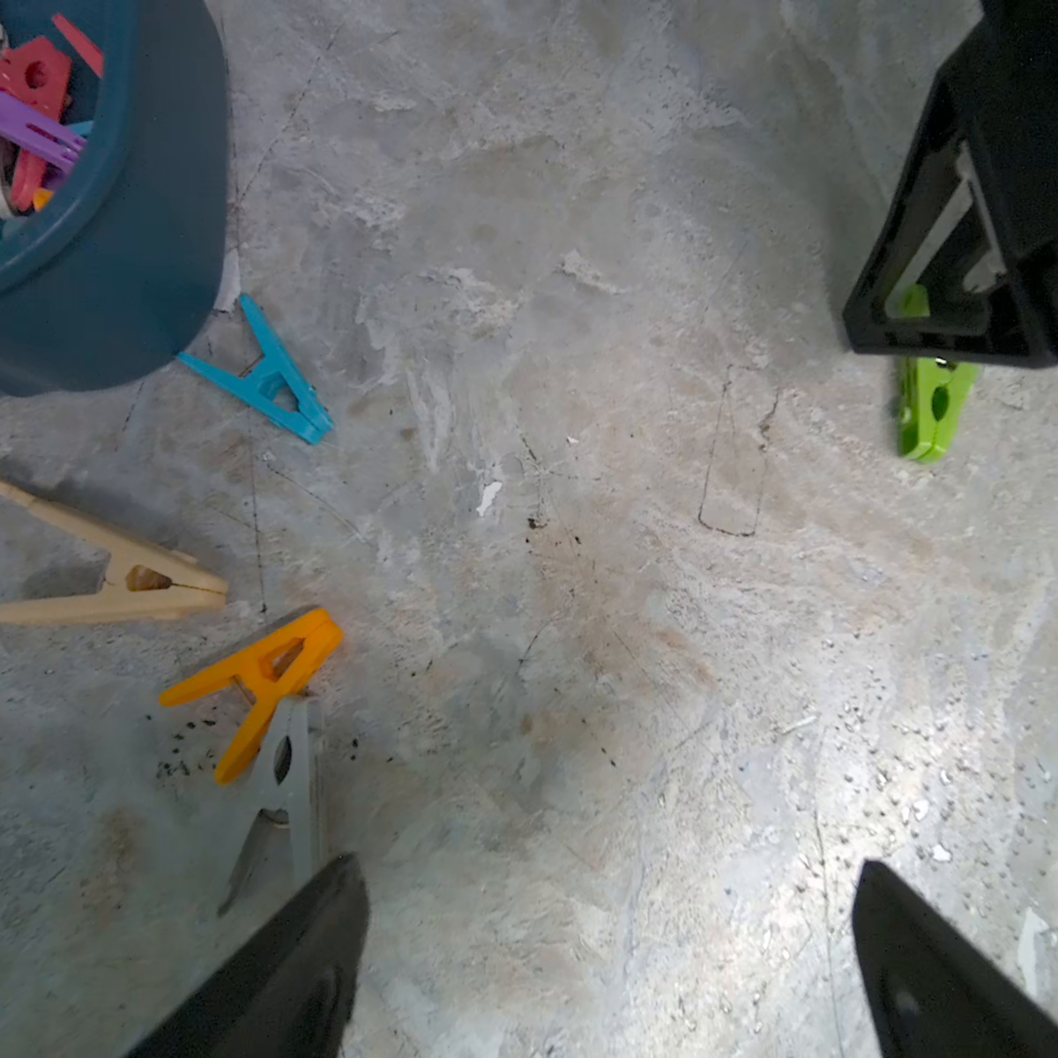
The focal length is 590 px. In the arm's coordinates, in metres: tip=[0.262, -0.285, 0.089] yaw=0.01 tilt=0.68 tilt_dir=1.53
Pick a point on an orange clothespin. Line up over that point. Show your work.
Orange clothespin: pixel (276, 666)
Going straight down, the gripper lands at: (599, 782)
Gap right in the image ~ -0.095 m
Gap up in the image ~ 0.031 m
Image right, in the arm's axes = (cos(yaw), sin(yaw)) = (cos(0.01), sin(0.01)) = (1.000, 0.010)
Image up, in the arm's axes = (-sin(yaw), cos(yaw)) = (-0.010, 1.000)
Move = gap right * image right + gap up * image up = -0.095 * (1.000, 0.010) + 0.031 * (-0.010, 1.000) = (-0.095, 0.030) m
Goal = tip + move = (0.262, -0.285) + (-0.095, 0.030) = (0.167, -0.255) m
Distance to move = sqrt((-0.095)**2 + 0.030**2) = 0.100 m
Lined up to begin with (within 0.02 m)? 0.100 >= 0.02, so no
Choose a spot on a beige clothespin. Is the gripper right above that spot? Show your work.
Beige clothespin: pixel (158, 585)
Going straight down, the gripper lands at: (599, 782)
Gap right in the image ~ -0.129 m
Gap up in the image ~ 0.053 m
Image right, in the arm's axes = (cos(yaw), sin(yaw)) = (cos(0.01), sin(0.01)) = (1.000, 0.010)
Image up, in the arm's axes = (-sin(yaw), cos(yaw)) = (-0.010, 1.000)
Move = gap right * image right + gap up * image up = -0.129 * (1.000, 0.010) + 0.053 * (-0.010, 1.000) = (-0.130, 0.052) m
Goal = tip + move = (0.262, -0.285) + (-0.130, 0.052) = (0.132, -0.233) m
Distance to move = sqrt((-0.130)**2 + 0.052**2) = 0.140 m
Lined up (within 0.02 m)? 0.140 >= 0.02, so no
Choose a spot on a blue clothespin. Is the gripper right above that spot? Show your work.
Blue clothespin: pixel (276, 376)
Going straight down, the gripper lands at: (599, 782)
Gap right in the image ~ -0.100 m
Gap up in the image ~ 0.114 m
Image right, in the arm's axes = (cos(yaw), sin(yaw)) = (cos(0.01), sin(0.01)) = (1.000, 0.010)
Image up, in the arm's axes = (-sin(yaw), cos(yaw)) = (-0.010, 1.000)
Move = gap right * image right + gap up * image up = -0.100 * (1.000, 0.010) + 0.114 * (-0.010, 1.000) = (-0.101, 0.113) m
Goal = tip + move = (0.262, -0.285) + (-0.101, 0.113) = (0.161, -0.172) m
Distance to move = sqrt((-0.101)**2 + 0.113**2) = 0.152 m
Lined up (within 0.02 m)? 0.152 >= 0.02, so no
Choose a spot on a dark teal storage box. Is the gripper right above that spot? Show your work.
Dark teal storage box: pixel (87, 299)
Going straight down, the gripper lands at: (599, 782)
Gap right in the image ~ -0.126 m
Gap up in the image ~ 0.113 m
Image right, in the arm's axes = (cos(yaw), sin(yaw)) = (cos(0.01), sin(0.01)) = (1.000, 0.010)
Image up, in the arm's axes = (-sin(yaw), cos(yaw)) = (-0.010, 1.000)
Move = gap right * image right + gap up * image up = -0.126 * (1.000, 0.010) + 0.113 * (-0.010, 1.000) = (-0.127, 0.112) m
Goal = tip + move = (0.262, -0.285) + (-0.127, 0.112) = (0.135, -0.173) m
Distance to move = sqrt((-0.127)**2 + 0.112**2) = 0.169 m
Lined up (within 0.02 m)? 0.169 >= 0.02, so no
